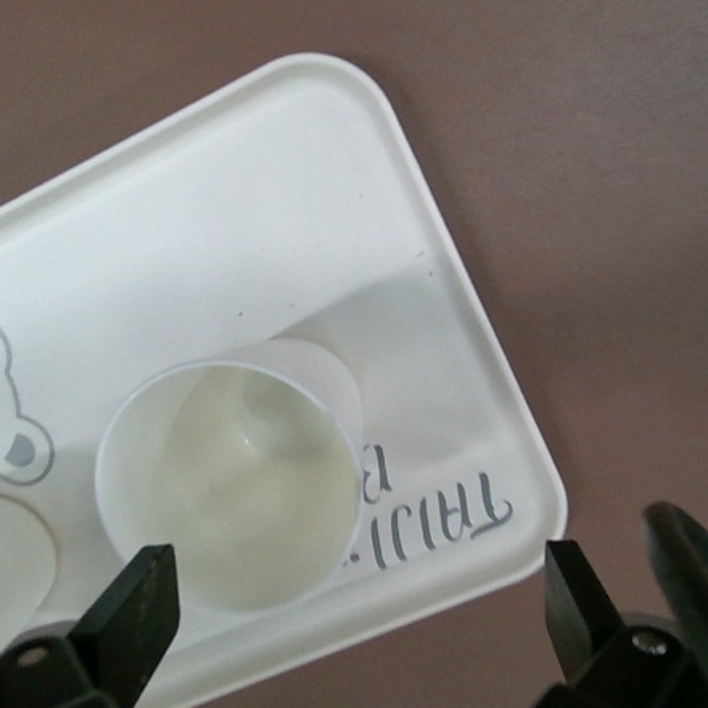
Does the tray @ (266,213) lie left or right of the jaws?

left

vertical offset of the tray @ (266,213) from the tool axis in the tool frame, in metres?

up by 0.09

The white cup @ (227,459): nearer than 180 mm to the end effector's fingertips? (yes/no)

Yes.

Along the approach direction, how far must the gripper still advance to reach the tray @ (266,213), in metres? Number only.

0.09

